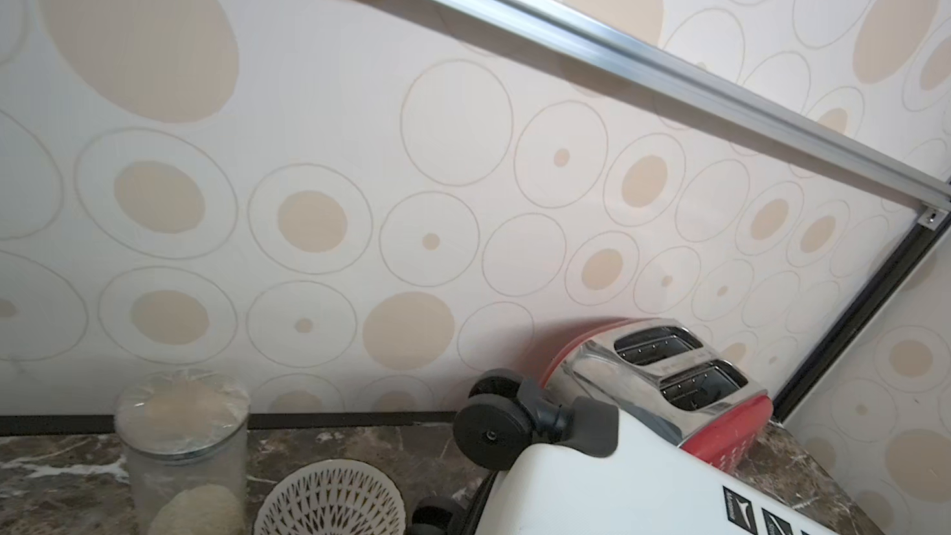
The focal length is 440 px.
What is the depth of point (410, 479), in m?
0.47
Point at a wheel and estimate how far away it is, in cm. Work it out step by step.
Location: (491, 421)
Edges: (468, 457), (515, 403)
Size in the image = sqrt((515 - 468)^2 + (457 - 403)^2) = 72 px
Physical size: about 5.2 cm
Distance from the camera = focal length * physical size / size in the image = 440 * 5.2 / 72 = 31.8 cm
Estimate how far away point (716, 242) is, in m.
0.59
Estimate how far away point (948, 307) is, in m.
0.68
